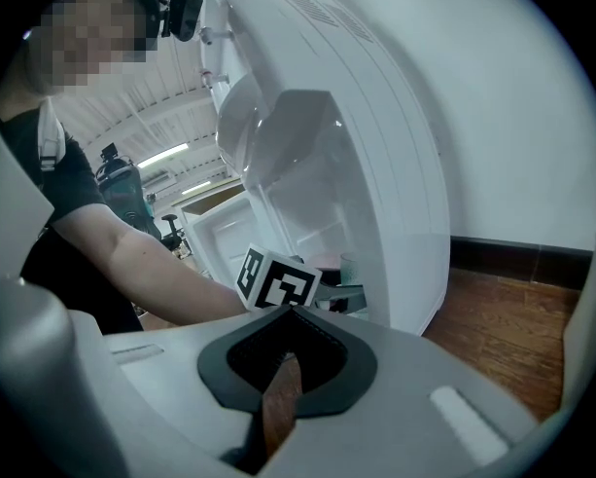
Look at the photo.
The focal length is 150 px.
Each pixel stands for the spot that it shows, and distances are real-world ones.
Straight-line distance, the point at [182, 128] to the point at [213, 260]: one hundred fifty-eight inches.
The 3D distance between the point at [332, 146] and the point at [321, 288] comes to six inches.
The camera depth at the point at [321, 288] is seven inches.
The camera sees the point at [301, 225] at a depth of fourteen inches.
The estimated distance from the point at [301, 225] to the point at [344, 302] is nine inches.
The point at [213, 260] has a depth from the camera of nineteen inches.
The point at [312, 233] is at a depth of fifteen inches.
